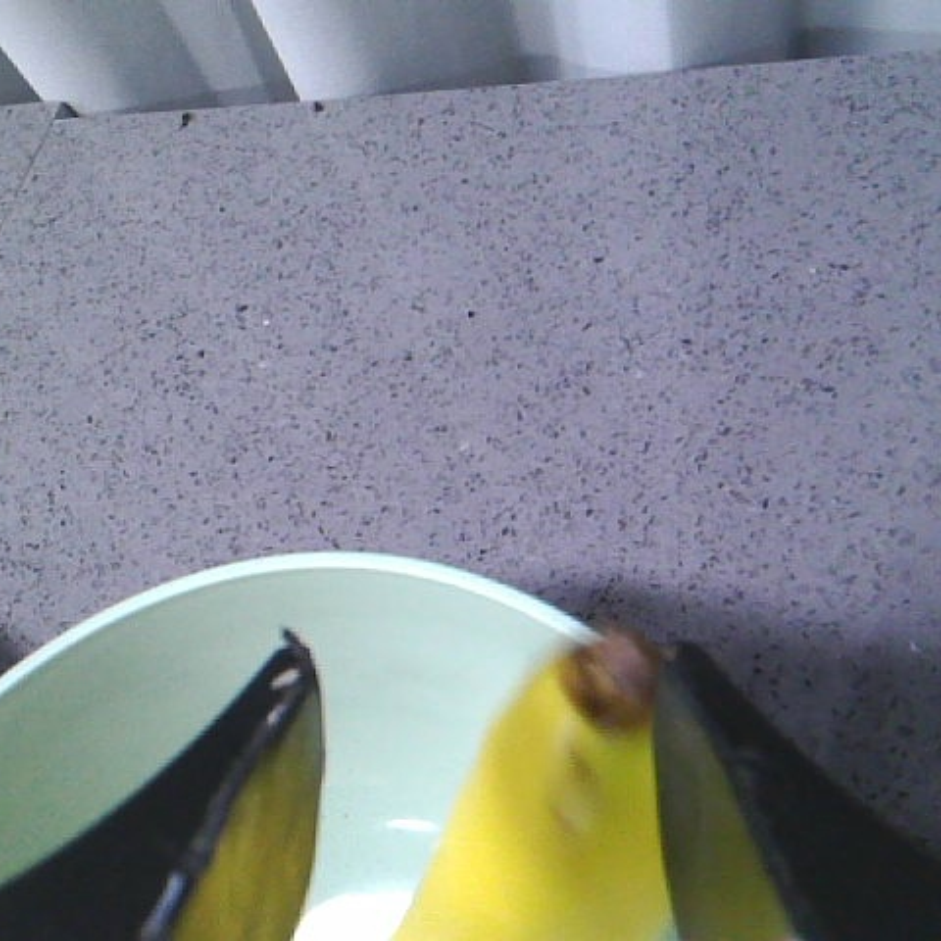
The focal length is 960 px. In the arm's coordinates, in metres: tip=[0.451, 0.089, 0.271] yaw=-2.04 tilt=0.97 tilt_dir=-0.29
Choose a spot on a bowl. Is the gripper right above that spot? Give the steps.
Bowl: at (424, 645)
Where the gripper would land: (545, 785)
Error right in the image: about -0.031 m
Error up in the image: about 0.041 m
Image right, in the arm's axes = (cos(yaw), sin(yaw)) = (cos(-2.04), sin(-2.04)) = (-0.452, -0.892)
Image up, in the arm's axes = (-sin(yaw), cos(yaw)) = (0.892, -0.452)
Move = error right * image right + error up * image up = -0.031 * (-0.452, -0.892) + 0.041 * (0.892, -0.452) = (0.051, 0.009) m
Goal = tip + move = (0.451, 0.089) + (0.051, 0.009) = (0.502, 0.098) m
Distance to move = sqrt(0.051^2 + 0.009^2) = 0.052 m
Lined up (within 0.02 m)? 0.052 >= 0.02, so no
